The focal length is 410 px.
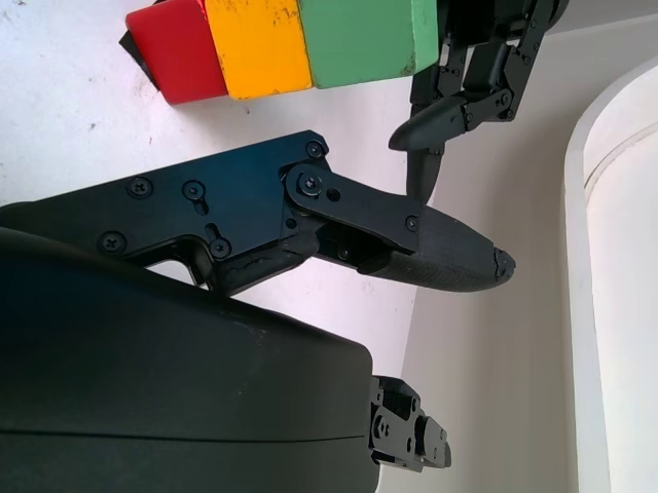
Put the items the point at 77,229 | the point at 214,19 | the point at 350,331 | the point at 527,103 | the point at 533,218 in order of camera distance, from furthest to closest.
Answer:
the point at 527,103, the point at 533,218, the point at 350,331, the point at 214,19, the point at 77,229

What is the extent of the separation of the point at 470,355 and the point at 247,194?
3.313 feet

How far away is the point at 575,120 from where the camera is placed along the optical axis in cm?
138.6

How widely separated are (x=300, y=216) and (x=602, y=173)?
1429 millimetres

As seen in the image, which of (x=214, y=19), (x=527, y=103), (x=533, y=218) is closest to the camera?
(x=214, y=19)

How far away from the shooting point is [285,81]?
18.8 cm

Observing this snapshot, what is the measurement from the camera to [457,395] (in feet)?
3.093

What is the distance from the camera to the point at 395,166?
2.155ft

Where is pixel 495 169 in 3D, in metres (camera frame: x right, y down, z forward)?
(0.537, -0.265, 1.377)

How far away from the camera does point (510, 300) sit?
1.052 m

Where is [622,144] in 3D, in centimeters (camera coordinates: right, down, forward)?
(89.7, -32.6, 126.1)

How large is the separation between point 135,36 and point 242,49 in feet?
0.216

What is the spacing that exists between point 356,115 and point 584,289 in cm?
57.9

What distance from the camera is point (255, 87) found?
19.7cm

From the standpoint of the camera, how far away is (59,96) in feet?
0.588

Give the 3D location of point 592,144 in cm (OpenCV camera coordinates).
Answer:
(72.1, -29.3, 113.3)

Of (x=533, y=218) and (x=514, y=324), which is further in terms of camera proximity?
(x=533, y=218)

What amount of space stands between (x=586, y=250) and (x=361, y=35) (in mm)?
824

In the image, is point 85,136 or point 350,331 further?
point 350,331

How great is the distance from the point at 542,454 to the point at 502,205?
2.361 feet

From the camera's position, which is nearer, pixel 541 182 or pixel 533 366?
pixel 533 366

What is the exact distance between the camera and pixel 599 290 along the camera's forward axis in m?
1.004

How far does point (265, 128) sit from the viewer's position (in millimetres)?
323
